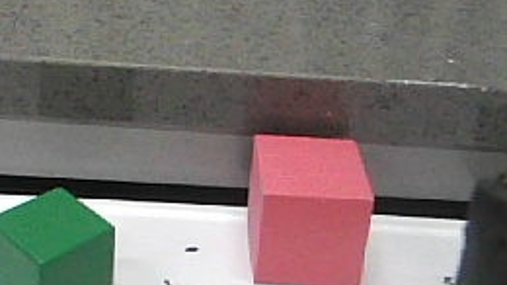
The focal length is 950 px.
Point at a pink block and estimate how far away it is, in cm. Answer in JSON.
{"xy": [312, 200], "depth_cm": 50.9}
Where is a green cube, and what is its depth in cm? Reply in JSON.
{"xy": [51, 248], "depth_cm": 47.5}
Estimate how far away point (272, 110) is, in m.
0.57
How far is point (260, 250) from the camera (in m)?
0.53
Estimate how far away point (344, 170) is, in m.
0.53
